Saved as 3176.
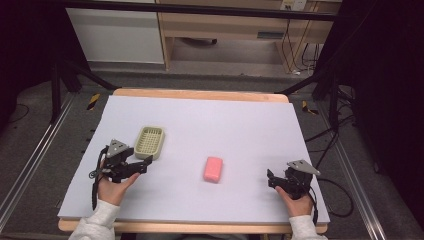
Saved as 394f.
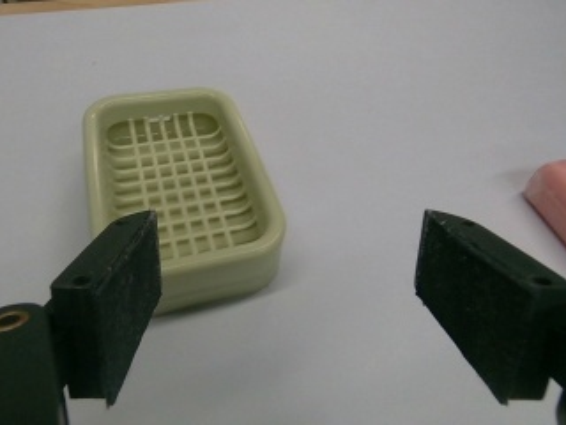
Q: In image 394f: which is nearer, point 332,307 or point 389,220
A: point 332,307
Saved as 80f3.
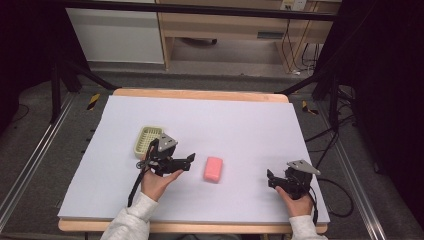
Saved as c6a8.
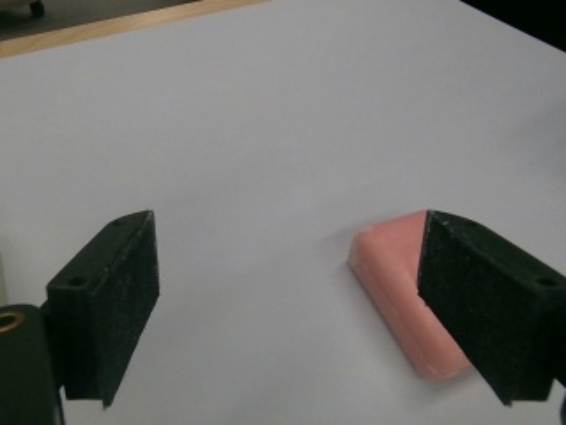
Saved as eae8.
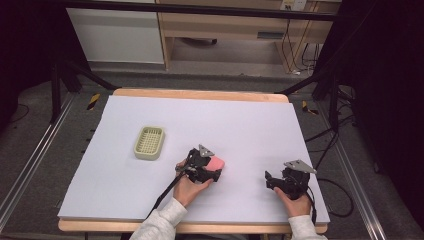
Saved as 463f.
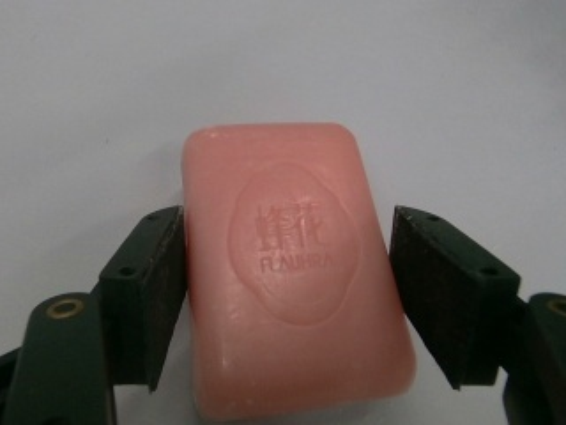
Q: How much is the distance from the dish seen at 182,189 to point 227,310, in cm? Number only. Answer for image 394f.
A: 6.6
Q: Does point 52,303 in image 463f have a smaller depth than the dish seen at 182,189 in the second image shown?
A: Yes.
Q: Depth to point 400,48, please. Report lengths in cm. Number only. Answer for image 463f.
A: 17.7
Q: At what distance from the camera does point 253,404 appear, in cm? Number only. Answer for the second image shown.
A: 15.5
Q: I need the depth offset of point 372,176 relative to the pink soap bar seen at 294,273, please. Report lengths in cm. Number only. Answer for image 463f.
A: 6.1
